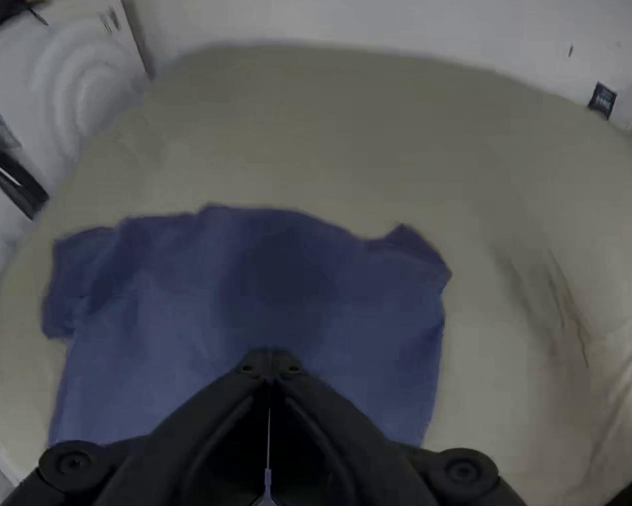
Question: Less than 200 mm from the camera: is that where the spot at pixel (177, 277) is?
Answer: No

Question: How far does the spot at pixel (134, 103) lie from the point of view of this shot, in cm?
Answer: 47.4 cm from the camera.

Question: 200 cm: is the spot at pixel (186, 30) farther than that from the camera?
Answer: No

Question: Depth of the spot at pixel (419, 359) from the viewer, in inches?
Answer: Looks like 10.0 in.

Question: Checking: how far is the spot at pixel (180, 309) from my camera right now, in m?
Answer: It's roughly 0.256 m from the lens.

